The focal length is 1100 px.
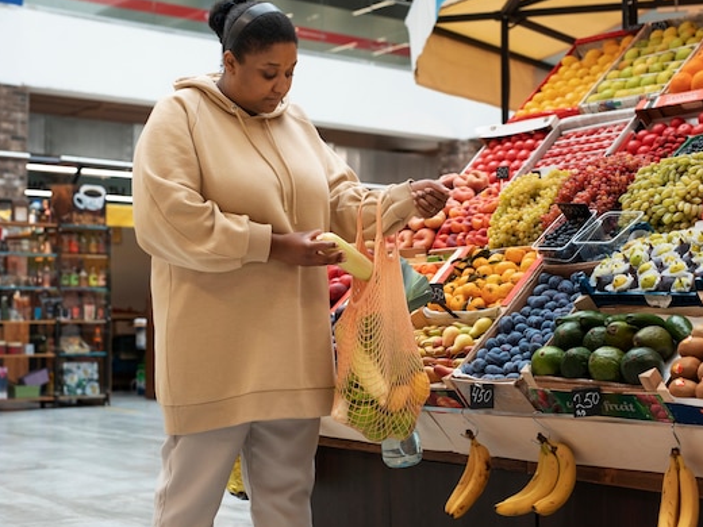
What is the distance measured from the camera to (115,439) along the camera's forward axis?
29.3 ft

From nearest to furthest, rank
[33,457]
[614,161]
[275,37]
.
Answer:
[275,37] < [614,161] < [33,457]

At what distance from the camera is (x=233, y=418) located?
2525 mm

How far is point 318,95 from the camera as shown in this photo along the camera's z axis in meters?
16.0

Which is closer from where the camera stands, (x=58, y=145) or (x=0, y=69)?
(x=0, y=69)

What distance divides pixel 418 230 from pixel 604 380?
7.40ft

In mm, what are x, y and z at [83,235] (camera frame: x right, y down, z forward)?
(-3170, -327, 12890)

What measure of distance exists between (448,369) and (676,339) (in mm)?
730

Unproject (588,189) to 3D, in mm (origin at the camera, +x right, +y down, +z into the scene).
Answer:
(876, -272, 4071)

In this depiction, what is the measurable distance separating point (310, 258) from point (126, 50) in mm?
12386

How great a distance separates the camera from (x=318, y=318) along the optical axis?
2682mm

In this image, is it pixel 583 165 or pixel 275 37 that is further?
pixel 583 165

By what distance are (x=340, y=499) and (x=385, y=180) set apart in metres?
15.1

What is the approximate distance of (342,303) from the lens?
13.7 ft

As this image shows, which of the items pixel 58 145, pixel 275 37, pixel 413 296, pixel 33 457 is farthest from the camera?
pixel 58 145

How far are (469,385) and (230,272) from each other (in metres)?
0.94

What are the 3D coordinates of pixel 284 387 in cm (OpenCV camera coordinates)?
(-16, 29, 256)

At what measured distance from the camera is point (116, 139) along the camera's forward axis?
16075 mm

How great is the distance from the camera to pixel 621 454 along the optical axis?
2.95 metres

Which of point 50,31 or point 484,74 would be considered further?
point 50,31

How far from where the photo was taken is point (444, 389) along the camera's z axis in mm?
3311

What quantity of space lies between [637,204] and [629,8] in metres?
3.56

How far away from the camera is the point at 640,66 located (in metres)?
5.80
